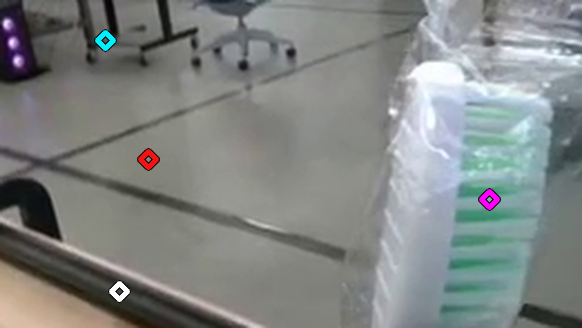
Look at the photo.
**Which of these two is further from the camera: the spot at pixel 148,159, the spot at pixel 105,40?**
the spot at pixel 105,40

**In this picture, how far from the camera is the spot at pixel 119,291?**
0.47 meters

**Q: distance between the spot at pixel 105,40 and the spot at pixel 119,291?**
5.06 meters

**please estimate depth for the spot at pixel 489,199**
0.08 meters

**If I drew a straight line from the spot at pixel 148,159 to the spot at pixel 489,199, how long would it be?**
3.37 meters

